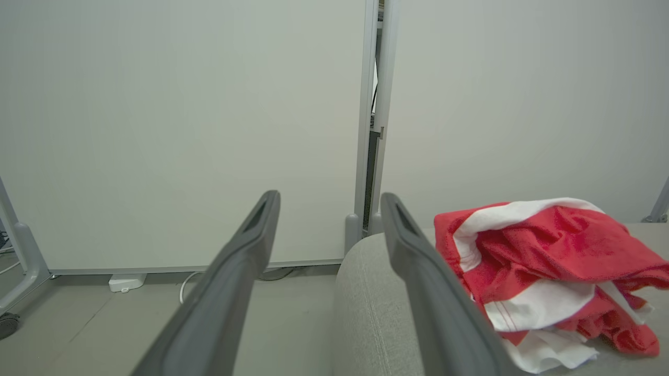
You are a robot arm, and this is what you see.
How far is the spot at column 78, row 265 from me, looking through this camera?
75.7 cm.
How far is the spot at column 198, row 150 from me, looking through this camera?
66.3 cm.
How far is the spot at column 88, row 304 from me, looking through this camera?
73.6 cm.
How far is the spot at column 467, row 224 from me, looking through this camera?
26.6 cm.
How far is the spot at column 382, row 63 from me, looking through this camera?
62.9 cm.
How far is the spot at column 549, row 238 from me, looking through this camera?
23.1 cm.
